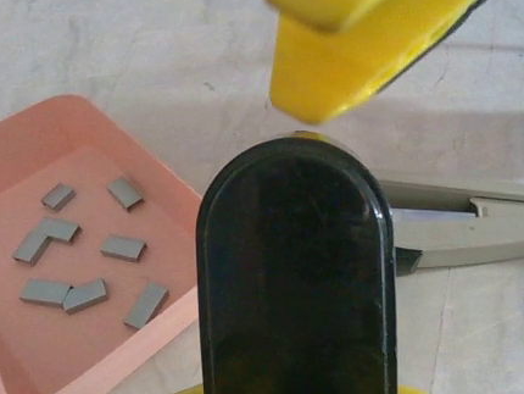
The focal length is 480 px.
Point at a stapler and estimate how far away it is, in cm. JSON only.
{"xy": [293, 277], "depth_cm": 6.6}
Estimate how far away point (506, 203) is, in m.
0.287
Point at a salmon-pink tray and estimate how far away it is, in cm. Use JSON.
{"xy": [104, 377], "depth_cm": 22.6}
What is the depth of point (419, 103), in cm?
37.9
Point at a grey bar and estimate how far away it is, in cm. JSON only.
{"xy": [149, 304], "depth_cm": 26.9}
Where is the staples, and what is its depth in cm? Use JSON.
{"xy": [123, 248], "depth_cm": 29.2}
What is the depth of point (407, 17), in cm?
12.8
